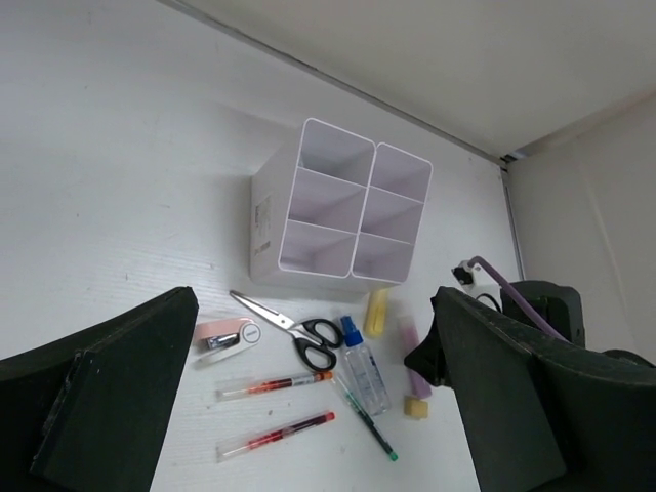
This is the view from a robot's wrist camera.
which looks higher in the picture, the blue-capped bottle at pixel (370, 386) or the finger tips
In the picture, the finger tips appear higher than the blue-capped bottle at pixel (370, 386).
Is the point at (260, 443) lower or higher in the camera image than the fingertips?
The point at (260, 443) is lower in the camera image.
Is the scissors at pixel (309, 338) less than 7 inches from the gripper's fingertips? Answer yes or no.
No
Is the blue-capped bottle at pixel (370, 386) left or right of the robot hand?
Right, I think.
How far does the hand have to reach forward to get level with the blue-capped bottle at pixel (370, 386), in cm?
Close to 10.3 centimetres.
